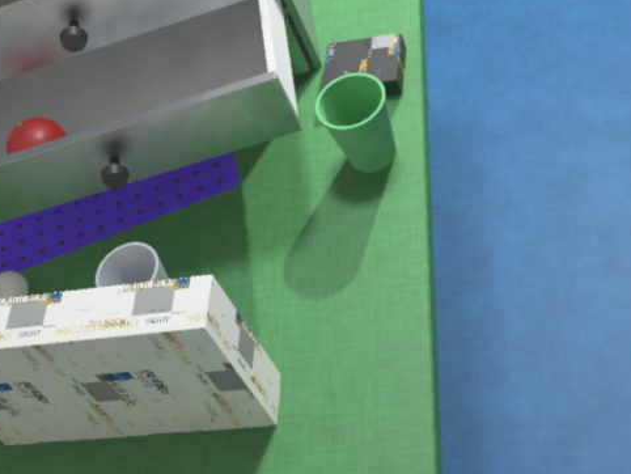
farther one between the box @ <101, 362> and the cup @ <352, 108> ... the cup
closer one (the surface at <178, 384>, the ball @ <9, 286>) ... the surface at <178, 384>
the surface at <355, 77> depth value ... 1.26 metres
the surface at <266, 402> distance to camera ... 1.13 metres
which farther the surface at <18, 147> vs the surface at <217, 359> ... the surface at <18, 147>
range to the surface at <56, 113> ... 1.34 metres
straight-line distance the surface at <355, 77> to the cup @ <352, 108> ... 0.04 metres
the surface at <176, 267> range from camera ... 1.30 metres
